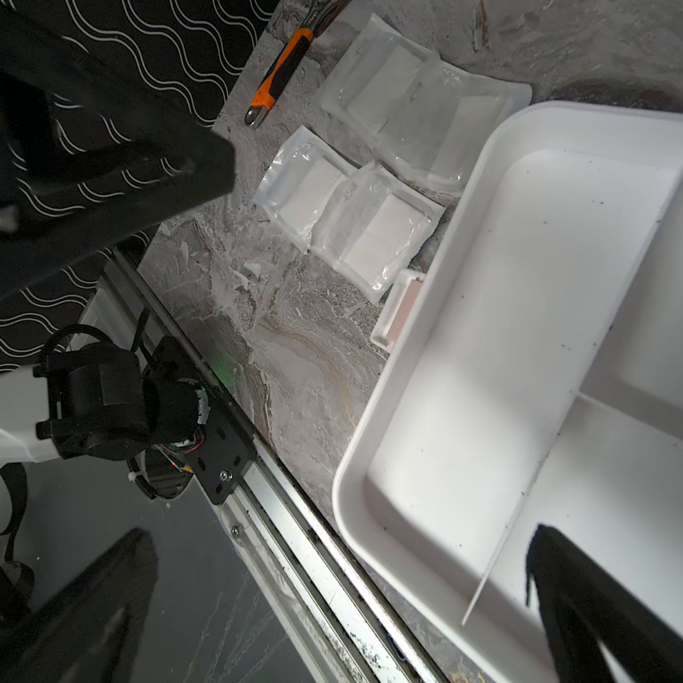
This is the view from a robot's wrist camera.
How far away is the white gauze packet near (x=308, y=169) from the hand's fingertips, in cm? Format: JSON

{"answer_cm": 38.0}

